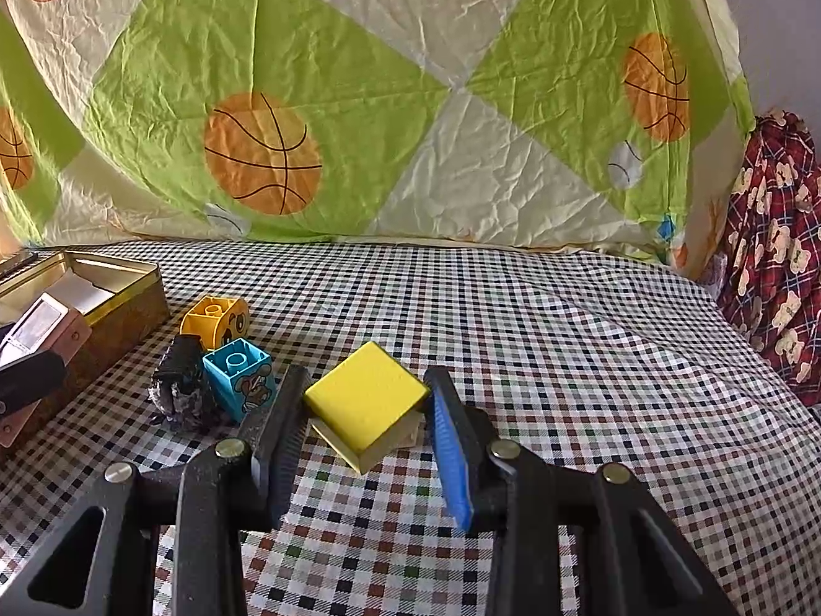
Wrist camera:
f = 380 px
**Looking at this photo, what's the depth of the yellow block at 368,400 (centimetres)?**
About 10.3 centimetres.

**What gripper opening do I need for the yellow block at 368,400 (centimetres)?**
Roughly 3.1 centimetres.

